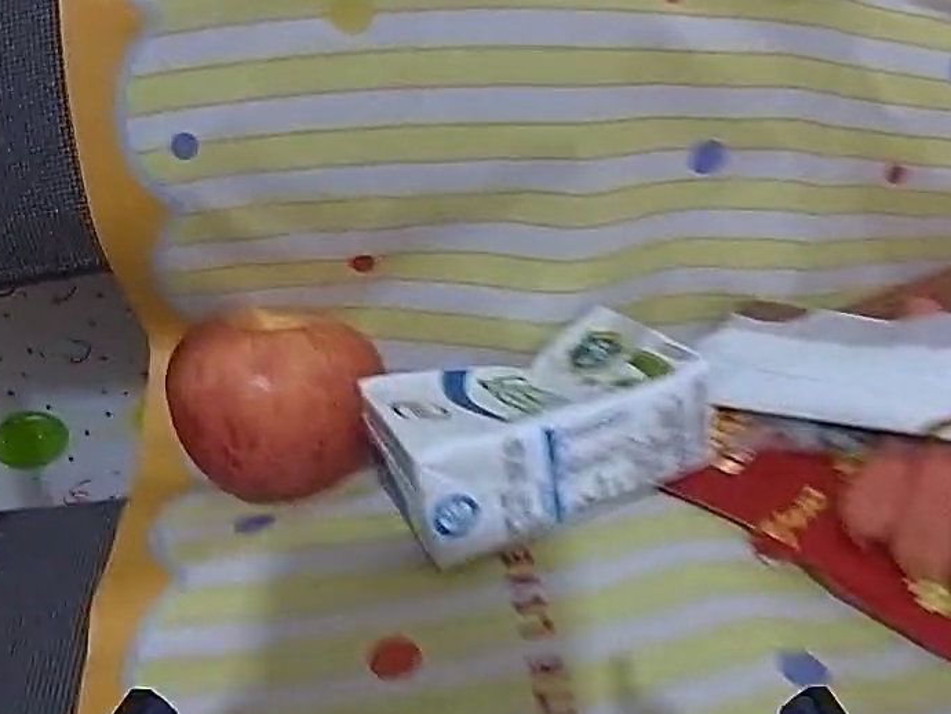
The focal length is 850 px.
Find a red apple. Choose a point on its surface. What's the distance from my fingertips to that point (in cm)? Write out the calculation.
Where the fingertips would meet: pixel (471, 697), depth: about 13.1 cm
Red apple: pixel (261, 407), depth: about 27.9 cm
Forward = object depth - fingertip depth = 27.9 - 13.1 = 14.8 cm
Right of the fingertips: about -7.1 cm
Down from the fingertips: about -5.8 cm
Straight-line distance = sqrt(forward^2 + right^2 + down^2) = sqrt(14.8^2 + (-7.1)^2 + (-5.8)^2) = 17.4 cm
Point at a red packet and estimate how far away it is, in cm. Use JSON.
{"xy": [852, 571], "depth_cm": 24.4}
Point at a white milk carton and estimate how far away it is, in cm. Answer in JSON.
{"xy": [536, 441], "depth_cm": 25.5}
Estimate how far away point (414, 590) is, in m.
0.266
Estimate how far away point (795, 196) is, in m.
0.324
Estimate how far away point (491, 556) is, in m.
0.274
